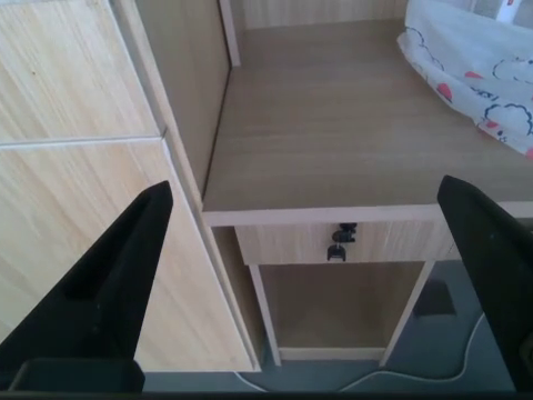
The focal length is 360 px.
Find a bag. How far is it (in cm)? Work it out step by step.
Location: (532, 82)
Edges: (500, 141), (521, 26)
Apparent size = sqrt((521 - 500)^2 + (141 - 26)^2) = 117 px
Actual size: about 13.0 cm
Distance from the camera = focal length * actual size / apparent size = 360 * 13.0 / 117 = 40.0 cm
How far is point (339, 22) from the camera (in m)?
0.687
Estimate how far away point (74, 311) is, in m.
0.077
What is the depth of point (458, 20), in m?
0.417
